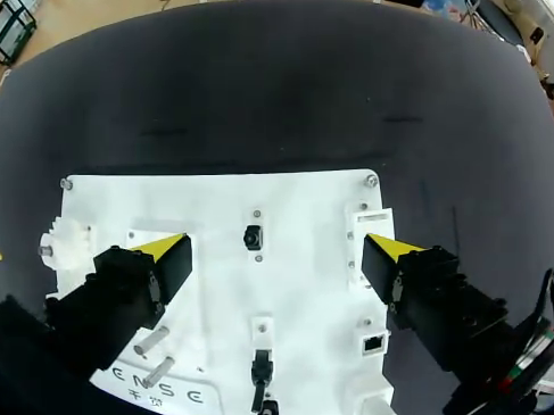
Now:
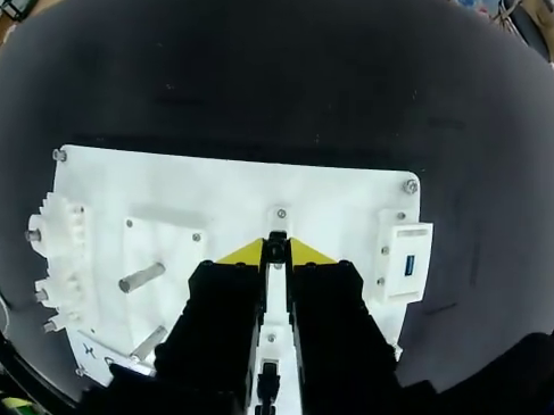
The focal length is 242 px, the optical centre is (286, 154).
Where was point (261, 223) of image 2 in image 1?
[240, 224]
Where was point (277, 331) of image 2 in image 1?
[267, 322]
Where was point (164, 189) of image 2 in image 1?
[158, 204]
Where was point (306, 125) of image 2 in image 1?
[272, 139]
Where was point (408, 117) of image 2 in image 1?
[364, 121]
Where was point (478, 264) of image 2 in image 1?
[458, 245]
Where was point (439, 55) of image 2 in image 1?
[391, 61]
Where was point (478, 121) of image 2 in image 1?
[436, 114]
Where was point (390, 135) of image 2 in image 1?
[348, 139]
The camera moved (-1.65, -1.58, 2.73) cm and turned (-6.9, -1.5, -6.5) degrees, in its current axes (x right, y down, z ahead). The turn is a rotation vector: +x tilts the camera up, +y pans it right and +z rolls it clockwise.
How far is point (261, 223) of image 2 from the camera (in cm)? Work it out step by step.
Match in image 1: (240, 224)
Lens distortion: small
Without the rotation = (240, 224) rotated by (6.9, 1.5, 6.5) degrees = (242, 188)
Parallax in y = 188 - 223 = -35 px
Pixels from centre = 188 - 154 = 34 px
Depth = (focal length * move down - pixels from centre * move ahead) / parallax = (242 * (-1.58) - 34 * 2.73) / (-35) = (-382.36 - 92.82) / (-35) = -475.18 / (-35) = 13.6 cm
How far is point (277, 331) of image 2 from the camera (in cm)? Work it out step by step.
Match in image 1: (267, 322)
Lens distortion: too large to triangulate
Depth by eye ≈ 12.6 cm
